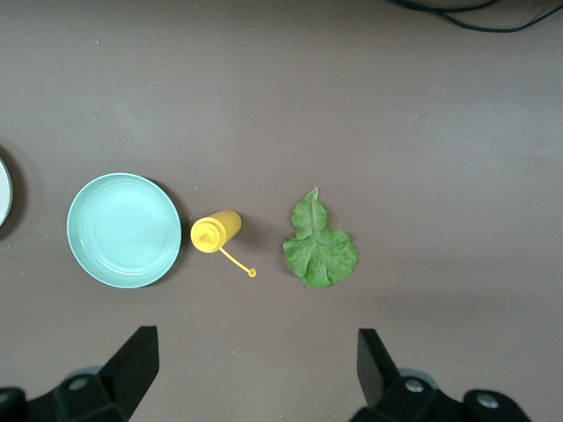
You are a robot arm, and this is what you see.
Moving a pointer rightward across the image, is the yellow squeeze bottle located at [214, 230] reached after the leaf located at [321, 255]?
Answer:
no
If a zoomed-in crop is centered on the leaf located at [321, 255] and I want it on the yellow squeeze bottle located at [214, 230] instead, which way do I slide the crop, right or left?
Answer:
left
